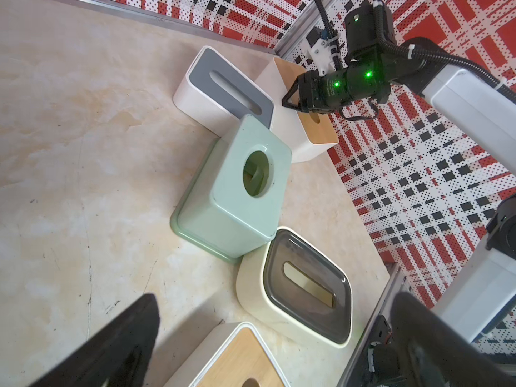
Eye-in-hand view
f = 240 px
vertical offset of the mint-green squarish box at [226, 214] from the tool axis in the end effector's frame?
8.9 centimeters down.
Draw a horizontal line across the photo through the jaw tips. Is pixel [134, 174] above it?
Yes.
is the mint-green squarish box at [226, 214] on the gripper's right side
No.
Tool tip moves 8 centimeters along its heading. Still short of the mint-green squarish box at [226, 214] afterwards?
Yes.
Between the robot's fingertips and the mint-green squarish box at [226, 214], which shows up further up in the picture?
The mint-green squarish box at [226, 214].
